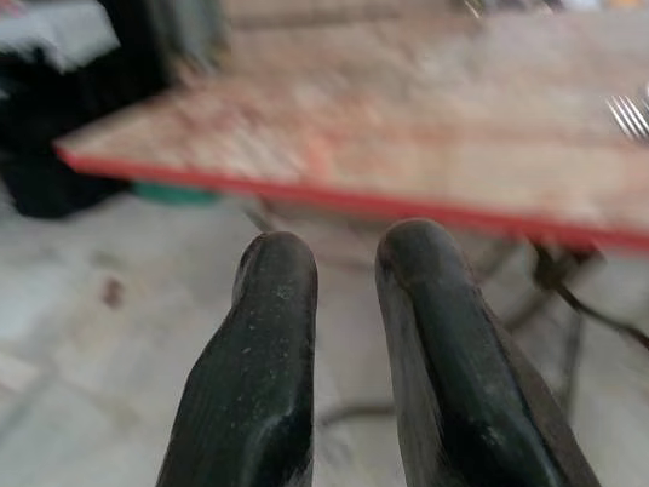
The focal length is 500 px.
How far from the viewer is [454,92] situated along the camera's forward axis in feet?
2.074

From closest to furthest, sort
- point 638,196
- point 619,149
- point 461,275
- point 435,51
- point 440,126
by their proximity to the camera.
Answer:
point 461,275, point 638,196, point 619,149, point 440,126, point 435,51

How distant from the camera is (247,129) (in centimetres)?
58.3

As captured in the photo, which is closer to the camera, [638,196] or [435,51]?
[638,196]

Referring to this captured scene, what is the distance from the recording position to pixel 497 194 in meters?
0.387

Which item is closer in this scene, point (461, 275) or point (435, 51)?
point (461, 275)

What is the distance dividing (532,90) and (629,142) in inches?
7.53

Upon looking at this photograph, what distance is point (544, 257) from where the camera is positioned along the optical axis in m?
1.046

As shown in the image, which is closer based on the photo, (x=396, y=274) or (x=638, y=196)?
(x=396, y=274)

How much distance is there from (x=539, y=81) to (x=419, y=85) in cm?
15.5

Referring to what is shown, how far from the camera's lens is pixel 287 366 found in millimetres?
64

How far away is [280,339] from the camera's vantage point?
6.7cm

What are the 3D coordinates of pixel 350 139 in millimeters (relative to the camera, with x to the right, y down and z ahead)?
(27, -110, 516)

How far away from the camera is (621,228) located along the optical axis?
332 millimetres

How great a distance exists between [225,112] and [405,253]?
61.2 centimetres

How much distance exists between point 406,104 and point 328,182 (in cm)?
23.0

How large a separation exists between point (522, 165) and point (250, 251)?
38.1cm

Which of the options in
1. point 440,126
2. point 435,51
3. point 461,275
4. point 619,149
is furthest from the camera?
point 435,51

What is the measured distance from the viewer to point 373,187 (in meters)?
0.415

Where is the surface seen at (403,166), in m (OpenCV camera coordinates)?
(0.072, -0.070, 0.447)

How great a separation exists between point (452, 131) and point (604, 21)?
0.732 meters

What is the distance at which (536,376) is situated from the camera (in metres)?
0.066

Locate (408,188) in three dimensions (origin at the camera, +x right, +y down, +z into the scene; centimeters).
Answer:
(6.9, -4.6, 40.7)
